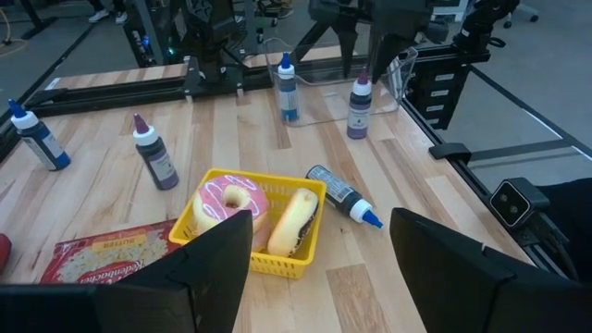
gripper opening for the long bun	1.3 in.
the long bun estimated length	3.0 in.
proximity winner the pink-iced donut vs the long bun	The long bun.
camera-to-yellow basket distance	12.1 in.
